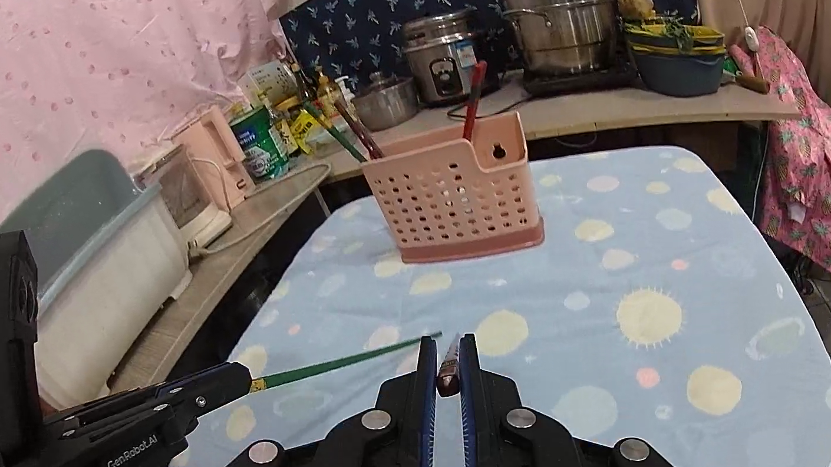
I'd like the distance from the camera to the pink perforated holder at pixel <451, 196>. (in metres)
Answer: about 0.399 metres
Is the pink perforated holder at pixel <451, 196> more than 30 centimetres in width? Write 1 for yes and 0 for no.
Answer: 0
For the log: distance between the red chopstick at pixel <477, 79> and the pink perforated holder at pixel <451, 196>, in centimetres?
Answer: about 13.3 centimetres
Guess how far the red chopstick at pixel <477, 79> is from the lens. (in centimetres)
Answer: about 31.4 centimetres
